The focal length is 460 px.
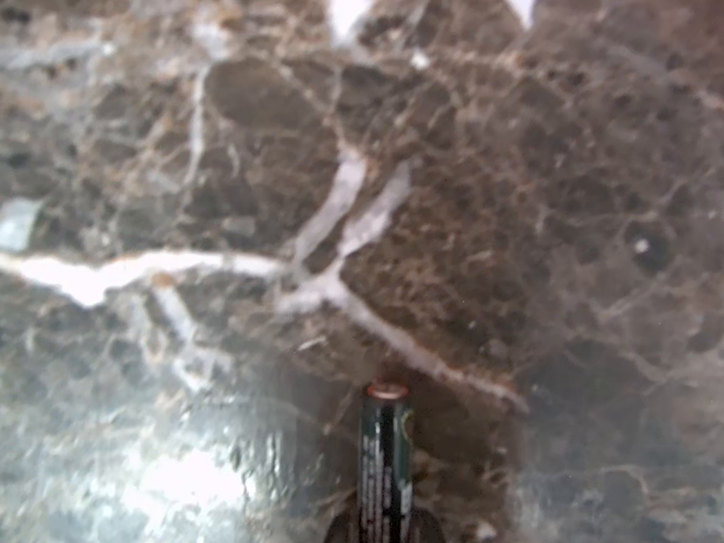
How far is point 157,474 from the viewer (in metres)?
0.097

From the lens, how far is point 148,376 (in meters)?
0.095

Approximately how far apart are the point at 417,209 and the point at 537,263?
25 mm

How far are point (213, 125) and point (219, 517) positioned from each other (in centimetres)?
7.4

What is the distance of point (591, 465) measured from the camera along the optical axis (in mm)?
93

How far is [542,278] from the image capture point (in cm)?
8.8

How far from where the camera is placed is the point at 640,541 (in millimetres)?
94

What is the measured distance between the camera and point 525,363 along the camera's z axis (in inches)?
3.56

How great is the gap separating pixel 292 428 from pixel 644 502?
0.074 m

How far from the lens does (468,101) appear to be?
8.4 centimetres

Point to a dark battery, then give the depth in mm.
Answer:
(384, 452), 84 mm

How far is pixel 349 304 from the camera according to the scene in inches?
3.56

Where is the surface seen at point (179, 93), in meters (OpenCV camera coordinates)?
(-0.033, -0.030, 0.086)

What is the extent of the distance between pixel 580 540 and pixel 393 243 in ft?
0.230

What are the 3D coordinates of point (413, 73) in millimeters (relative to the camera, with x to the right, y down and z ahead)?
(9, -33, 84)
